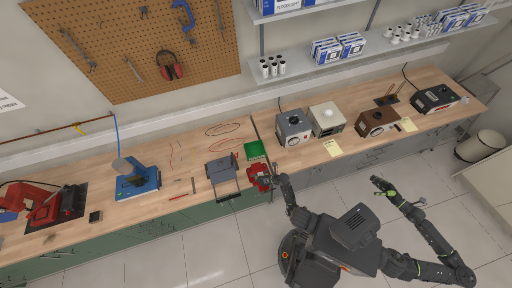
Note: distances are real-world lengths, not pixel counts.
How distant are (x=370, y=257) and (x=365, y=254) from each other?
0.071 feet

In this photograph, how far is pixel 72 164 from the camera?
5.590 ft

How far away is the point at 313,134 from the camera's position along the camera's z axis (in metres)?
1.734

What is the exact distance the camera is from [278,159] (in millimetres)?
1631

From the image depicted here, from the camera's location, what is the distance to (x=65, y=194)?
149.7cm

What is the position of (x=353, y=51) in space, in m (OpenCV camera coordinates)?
(0.647, -0.614, 1.344)

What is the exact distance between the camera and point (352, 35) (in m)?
1.340

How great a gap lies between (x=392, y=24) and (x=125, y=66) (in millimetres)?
1915

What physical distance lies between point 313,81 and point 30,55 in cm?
178.6

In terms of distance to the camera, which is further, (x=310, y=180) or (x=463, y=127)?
(x=463, y=127)

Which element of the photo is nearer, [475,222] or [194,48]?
[194,48]

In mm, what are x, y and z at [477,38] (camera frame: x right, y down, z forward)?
(2229, -1062, 2038)

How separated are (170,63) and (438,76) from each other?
2.484 metres

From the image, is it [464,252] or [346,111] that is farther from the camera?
[464,252]

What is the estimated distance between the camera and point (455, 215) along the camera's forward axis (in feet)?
7.078

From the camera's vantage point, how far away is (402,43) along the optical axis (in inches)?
55.94

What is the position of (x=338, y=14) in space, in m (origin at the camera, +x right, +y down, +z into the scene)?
(0.552, -0.867, 1.356)

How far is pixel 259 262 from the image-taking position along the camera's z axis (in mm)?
2022

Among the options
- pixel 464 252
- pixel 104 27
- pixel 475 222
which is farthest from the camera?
pixel 475 222

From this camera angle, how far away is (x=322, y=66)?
4.393ft

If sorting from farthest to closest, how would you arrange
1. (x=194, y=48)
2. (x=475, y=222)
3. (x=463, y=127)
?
(x=463, y=127) > (x=475, y=222) > (x=194, y=48)

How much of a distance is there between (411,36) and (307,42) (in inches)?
28.78

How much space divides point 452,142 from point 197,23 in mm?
3291
